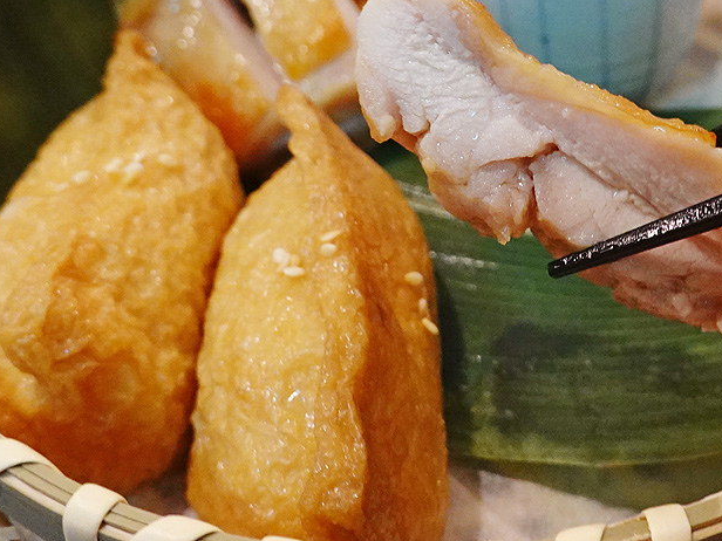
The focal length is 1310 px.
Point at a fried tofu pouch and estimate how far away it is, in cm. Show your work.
Pixel: (106, 278)
Opposite edges: (67, 472), (142, 45)
Apparent size = sqrt((142 - 67)^2 + (472 - 45)^2) = 434 px
Actual size ≈ 8.2 cm
Depth = focal length * actual size / apparent size = 1310 * 8.2 / 434 = 24.8 cm
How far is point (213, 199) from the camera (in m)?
0.27
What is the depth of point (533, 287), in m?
0.26
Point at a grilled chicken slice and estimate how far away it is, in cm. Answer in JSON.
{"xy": [553, 152], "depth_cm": 20.9}
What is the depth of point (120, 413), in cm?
23.8
